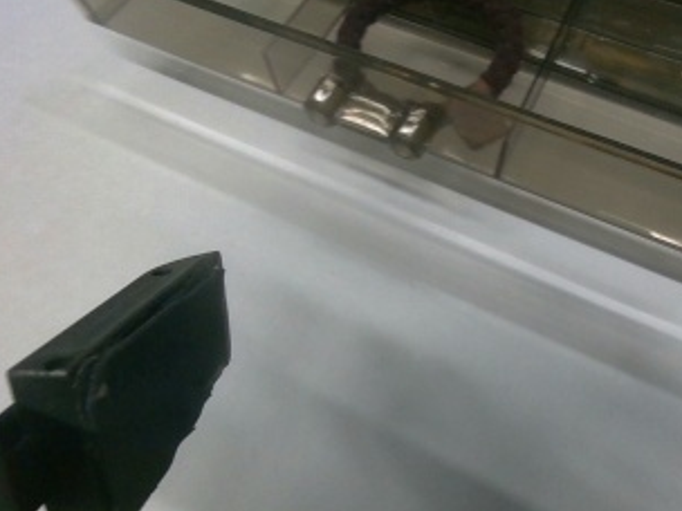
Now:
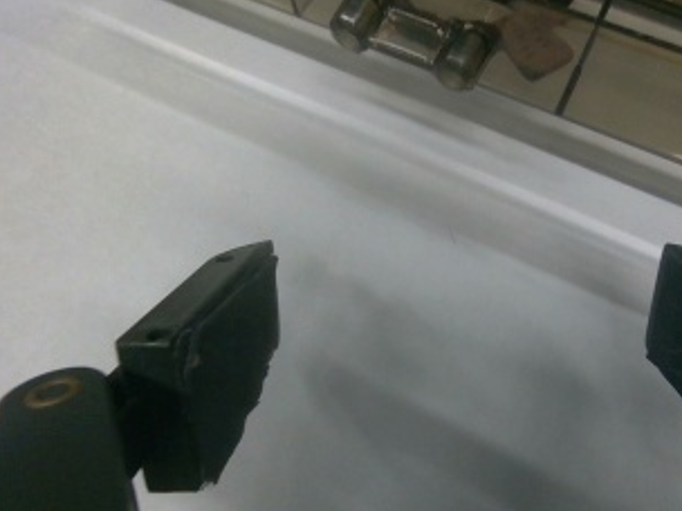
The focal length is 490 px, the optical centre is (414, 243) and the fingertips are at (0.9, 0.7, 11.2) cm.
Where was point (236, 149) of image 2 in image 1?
[225, 204]
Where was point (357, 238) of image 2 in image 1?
[329, 282]
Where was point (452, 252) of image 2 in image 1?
[411, 295]
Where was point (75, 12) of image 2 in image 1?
[91, 87]
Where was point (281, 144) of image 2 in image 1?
[263, 200]
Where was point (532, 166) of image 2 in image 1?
[483, 220]
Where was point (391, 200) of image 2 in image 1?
[358, 249]
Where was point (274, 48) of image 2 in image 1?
[262, 119]
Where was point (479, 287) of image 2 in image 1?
[435, 326]
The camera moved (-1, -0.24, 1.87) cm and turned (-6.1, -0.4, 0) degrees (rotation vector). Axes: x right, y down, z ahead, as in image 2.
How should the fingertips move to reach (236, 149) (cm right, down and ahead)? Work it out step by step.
Same point in image 1: (225, 204)
Lens distortion: small
Corrected for the turn = (225, 204) rotated by (6.1, 0.4, 0) degrees = (226, 151)
Parallax in x = 226 − 236 = -10 px
Pixels from centre = 226 − 414 = -188 px
Depth = (focal length × move right − pixels from centre × move ahead) ÷ parallax = (490 × (-1) − (-188) × 1.87) ÷ (-10) = (-490 − (-351.56)) ÷ (-10) = -138.44 ÷ (-10) = 13.8 cm
Right of the camera = (x − centre x) × depth ÷ focal length = (236 − 414) × 13.8 ÷ 490 = -5.0 cm
Down from the camera = (y − centre y) × depth ÷ focal length = (149 − 243) × 13.8 ÷ 490 = -2.6 cm
From the fingertips = (right, down, depth) − fingertips = (-5.0, -2.6, 13.8) − (0.9, 0.7, 11.2) = (-5.9, -3.3, 2.6) cm
If I closed now, would that point be between the fingertips? no
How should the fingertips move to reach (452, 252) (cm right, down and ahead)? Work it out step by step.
Same point in image 1: (411, 295)
Lens distortion: small
Corrected for the turn = (411, 295) rotated by (6.1, 0.4, 0) degrees = (414, 243)
Parallax in x = 414 − 452 = -38 px
Pixels from centre = 414 − 414 = 0 px
Depth = (focal length × move right − pixels from centre × move ahead) ÷ parallax = (490 × (-1) − 0 × 1.87) ÷ (-38) = (-490 − 0) ÷ (-38) = -490 ÷ (-38) = 12.9 cm
Right of the camera = (x − centre x) × depth ÷ focal length = (452 − 414) × 12.9 ÷ 490 = 1.0 cm
Down from the camera = (y − centre y) × depth ÷ focal length = (252 − 243) × 12.9 ÷ 490 = 0.2 cm
From the fingertips = (right, down, depth) − fingertips = (1.0, 0.2, 12.9) − (0.9, 0.7, 11.2) = (0.1, -0.5, 1.7) cm
If I closed now, would that point be between the fingertips? no
